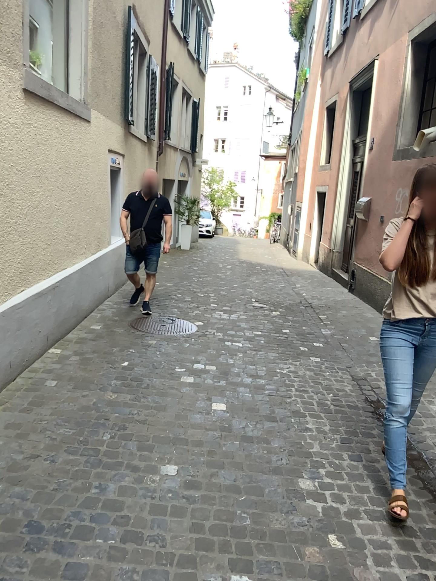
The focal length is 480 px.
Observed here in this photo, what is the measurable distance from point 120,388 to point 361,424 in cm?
164

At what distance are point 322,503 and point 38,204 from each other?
9.19 feet

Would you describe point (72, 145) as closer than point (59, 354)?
No

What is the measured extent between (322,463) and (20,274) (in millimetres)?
2314

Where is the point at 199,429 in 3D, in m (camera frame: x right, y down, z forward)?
(-0.10, 0.87, 2.91)

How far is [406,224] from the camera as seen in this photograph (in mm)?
2322

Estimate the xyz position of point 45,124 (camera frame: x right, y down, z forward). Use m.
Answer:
(-1.32, -1.22, 3.72)

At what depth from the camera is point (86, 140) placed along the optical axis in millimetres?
4949

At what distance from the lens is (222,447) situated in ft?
8.94

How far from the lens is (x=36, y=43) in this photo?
149 inches

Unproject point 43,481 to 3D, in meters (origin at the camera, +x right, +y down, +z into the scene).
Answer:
(-0.80, 0.91, 2.24)

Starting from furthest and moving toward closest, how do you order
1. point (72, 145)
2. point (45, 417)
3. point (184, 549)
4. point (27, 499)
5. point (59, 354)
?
point (72, 145) → point (59, 354) → point (45, 417) → point (27, 499) → point (184, 549)

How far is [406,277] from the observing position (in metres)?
2.39

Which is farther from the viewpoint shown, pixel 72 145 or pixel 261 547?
pixel 72 145

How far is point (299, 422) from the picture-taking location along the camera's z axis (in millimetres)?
3131

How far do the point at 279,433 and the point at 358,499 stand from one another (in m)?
0.68

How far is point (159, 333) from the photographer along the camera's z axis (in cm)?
472

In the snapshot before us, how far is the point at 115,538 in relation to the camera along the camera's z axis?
1.94 m

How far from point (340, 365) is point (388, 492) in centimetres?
190

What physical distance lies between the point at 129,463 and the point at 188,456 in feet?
1.05

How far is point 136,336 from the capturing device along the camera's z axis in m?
4.58

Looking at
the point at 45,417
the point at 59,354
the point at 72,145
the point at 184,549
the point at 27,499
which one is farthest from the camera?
the point at 72,145
